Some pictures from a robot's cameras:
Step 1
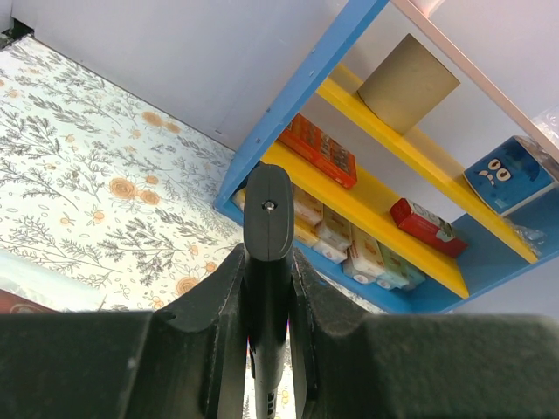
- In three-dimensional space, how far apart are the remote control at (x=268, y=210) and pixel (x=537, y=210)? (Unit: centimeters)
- It's about 71.0 cm.
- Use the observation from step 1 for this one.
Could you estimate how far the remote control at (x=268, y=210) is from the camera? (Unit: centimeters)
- The remote control at (x=268, y=210) sits about 9.6 cm away.
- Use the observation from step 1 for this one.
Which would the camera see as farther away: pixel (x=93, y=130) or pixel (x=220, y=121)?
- It's pixel (x=220, y=121).
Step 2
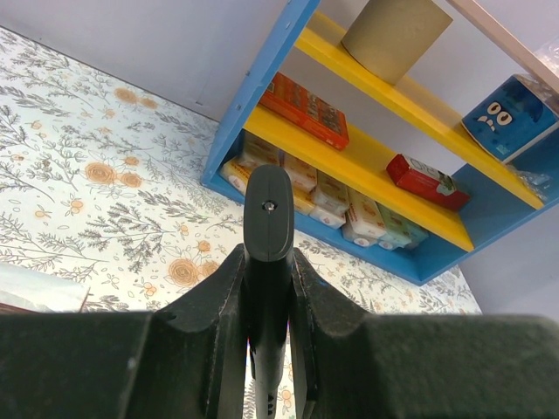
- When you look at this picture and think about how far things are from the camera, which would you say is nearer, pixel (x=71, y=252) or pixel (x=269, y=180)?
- Pixel (x=269, y=180), I think.
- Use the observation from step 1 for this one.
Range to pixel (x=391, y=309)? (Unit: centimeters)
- 70.9 cm from the camera.
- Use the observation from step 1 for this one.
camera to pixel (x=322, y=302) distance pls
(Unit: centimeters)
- Depth: 8.4 cm.
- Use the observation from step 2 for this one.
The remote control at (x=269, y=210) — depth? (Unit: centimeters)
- Depth: 9.5 cm.
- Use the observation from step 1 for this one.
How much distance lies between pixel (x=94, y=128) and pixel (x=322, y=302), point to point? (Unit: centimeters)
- Somewhere around 56.9 cm.
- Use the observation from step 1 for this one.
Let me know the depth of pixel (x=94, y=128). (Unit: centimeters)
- 54.3 cm or so.
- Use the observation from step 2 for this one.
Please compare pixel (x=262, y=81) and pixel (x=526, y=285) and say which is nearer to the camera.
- Pixel (x=262, y=81).
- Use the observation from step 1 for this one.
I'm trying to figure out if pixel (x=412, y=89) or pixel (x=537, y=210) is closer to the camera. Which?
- Pixel (x=412, y=89) is closest.
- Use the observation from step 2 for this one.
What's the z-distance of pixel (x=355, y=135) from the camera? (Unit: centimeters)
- The depth is 67.1 cm.
